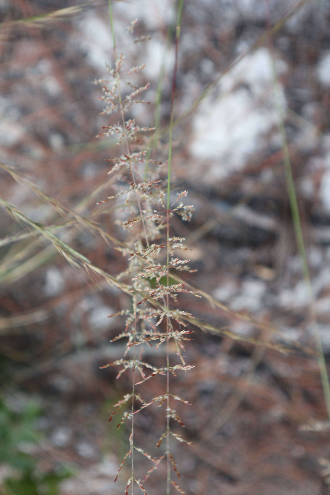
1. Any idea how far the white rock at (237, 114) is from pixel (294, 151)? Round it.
6 centimeters
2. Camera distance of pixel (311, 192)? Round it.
32 centimeters
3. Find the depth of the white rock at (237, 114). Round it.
32 centimeters
